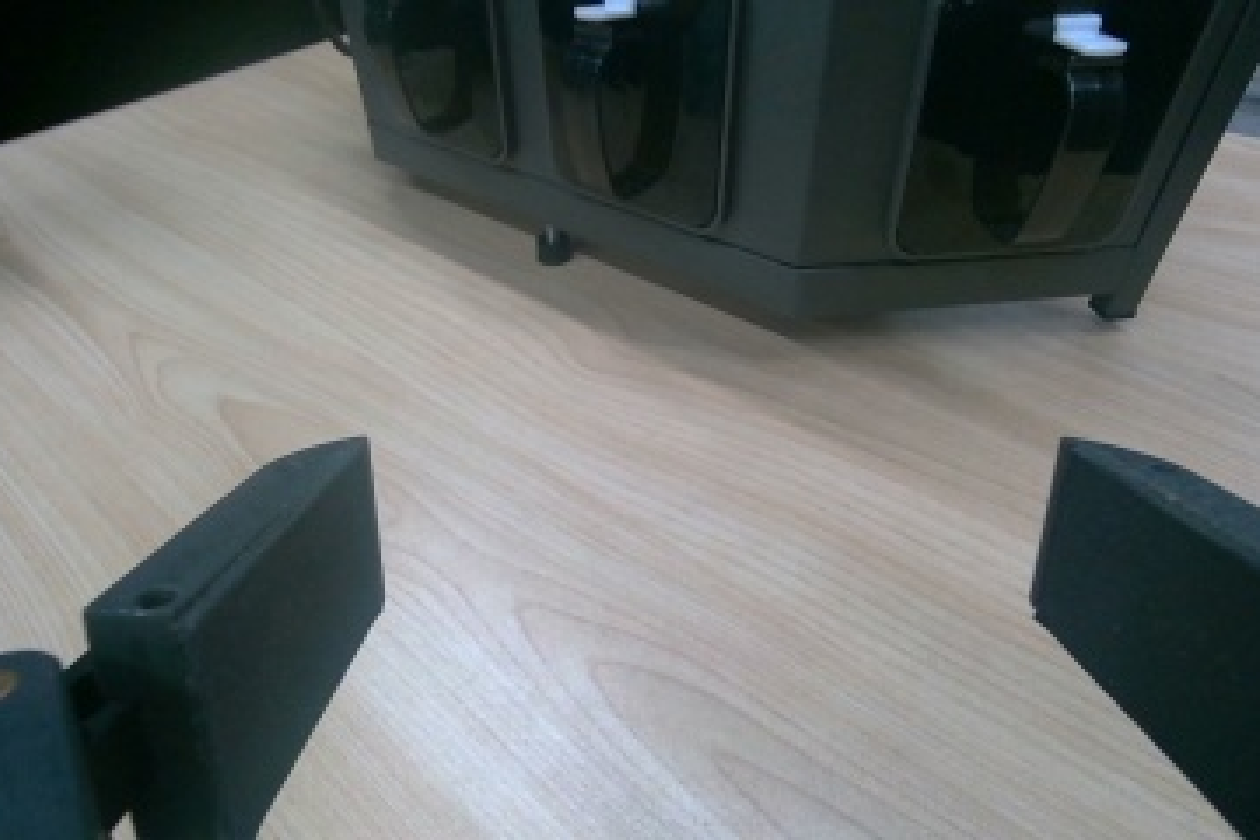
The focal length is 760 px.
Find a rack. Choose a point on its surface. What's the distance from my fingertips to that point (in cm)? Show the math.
Where the fingertips would meet: at (699, 465), depth ≈ 11.2 cm
Rack: at (810, 194), depth ≈ 18.7 cm
Ahead = object depth - fingertip depth = 18.7 - 11.2 = 7.5 cm
Right of the fingertips ≈ 3.3 cm
Down from the fingertips ≈ -6.2 cm
Total distance = sqrt(ahead^2 + right^2 + down^2) = sqrt(7.5^2 + 3.3^2 + (-6.2)^2) = 10.3 cm
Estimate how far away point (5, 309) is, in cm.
25.9
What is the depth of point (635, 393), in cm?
21.4
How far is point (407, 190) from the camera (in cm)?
31.6
